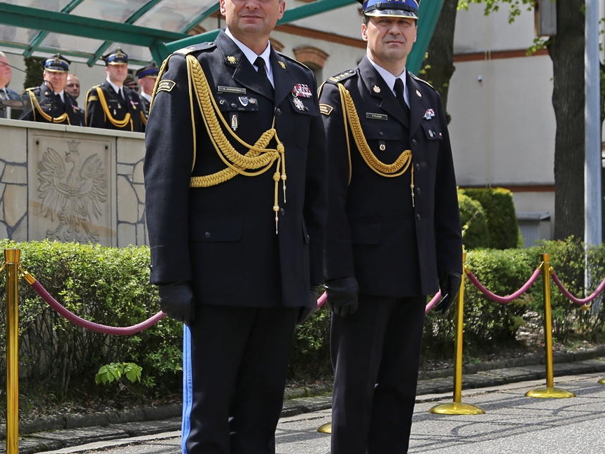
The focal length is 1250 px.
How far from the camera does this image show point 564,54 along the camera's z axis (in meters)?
19.4

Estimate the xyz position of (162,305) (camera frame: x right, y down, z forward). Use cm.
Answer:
(-50, 28, 443)

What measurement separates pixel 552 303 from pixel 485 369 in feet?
6.02

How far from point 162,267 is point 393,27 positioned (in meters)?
1.78

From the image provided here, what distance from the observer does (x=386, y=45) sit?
5.53 meters

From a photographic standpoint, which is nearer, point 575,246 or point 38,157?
point 38,157

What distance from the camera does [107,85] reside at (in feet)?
46.0

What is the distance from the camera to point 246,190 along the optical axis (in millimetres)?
4525

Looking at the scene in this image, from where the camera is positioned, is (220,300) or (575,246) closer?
(220,300)

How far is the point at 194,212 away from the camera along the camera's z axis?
4499mm

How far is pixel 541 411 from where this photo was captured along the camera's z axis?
30.6 feet

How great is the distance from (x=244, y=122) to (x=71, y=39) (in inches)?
430

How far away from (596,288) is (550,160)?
22.8 m

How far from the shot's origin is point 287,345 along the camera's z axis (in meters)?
4.65

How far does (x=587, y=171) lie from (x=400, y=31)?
11.6 meters

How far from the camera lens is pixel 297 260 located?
4565mm

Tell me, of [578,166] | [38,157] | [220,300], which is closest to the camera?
[220,300]

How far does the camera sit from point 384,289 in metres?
5.36

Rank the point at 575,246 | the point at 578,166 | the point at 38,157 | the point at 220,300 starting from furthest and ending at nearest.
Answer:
the point at 578,166
the point at 575,246
the point at 38,157
the point at 220,300

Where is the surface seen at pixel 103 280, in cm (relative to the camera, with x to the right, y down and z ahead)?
(-140, 38, 878)

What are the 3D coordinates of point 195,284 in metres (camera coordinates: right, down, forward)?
(-0.38, 0.20, 4.46)

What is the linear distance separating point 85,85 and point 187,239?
724 inches

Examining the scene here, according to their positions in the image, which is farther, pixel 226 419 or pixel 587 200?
pixel 587 200
